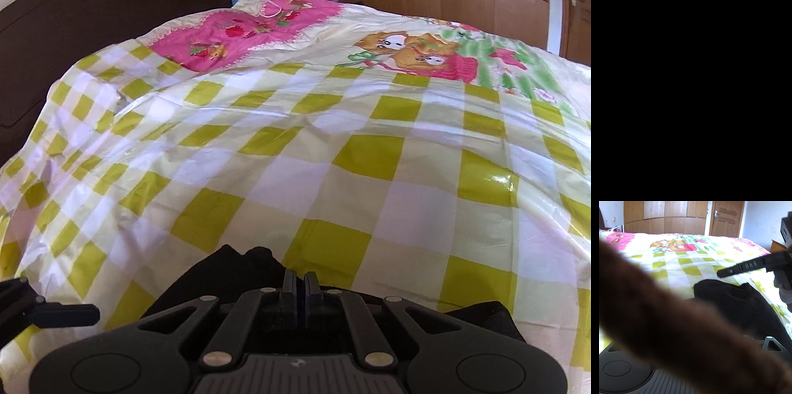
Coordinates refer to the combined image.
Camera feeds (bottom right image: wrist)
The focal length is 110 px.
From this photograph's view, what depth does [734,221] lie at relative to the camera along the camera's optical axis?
2.429 m

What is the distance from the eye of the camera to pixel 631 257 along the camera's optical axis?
1.522ft

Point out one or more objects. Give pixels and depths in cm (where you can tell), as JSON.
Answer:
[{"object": "blurred brown sleeve", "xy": [650, 312]}, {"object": "black pants", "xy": [739, 301]}, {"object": "checked bedspread", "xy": [679, 266], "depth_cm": 39.9}]

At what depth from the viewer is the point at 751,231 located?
2.265m

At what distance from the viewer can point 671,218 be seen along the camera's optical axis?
5.662ft

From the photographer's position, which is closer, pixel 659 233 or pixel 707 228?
pixel 659 233

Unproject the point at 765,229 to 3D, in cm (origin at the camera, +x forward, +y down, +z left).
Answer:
(177.9, -157.7, -157.8)

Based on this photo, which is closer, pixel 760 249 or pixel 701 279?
pixel 701 279

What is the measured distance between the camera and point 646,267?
0.398 m

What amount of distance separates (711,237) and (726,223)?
7.308ft

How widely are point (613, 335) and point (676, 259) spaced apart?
43.8 centimetres

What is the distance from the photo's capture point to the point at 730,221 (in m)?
2.413

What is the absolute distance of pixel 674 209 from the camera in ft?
5.320

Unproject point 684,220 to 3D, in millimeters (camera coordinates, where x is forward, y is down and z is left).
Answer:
(1820, -1533, 224)

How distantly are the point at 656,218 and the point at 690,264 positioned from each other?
2.018 meters

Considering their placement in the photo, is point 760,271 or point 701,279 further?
point 760,271

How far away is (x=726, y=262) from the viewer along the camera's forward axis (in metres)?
0.474

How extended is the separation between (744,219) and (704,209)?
4.788 feet
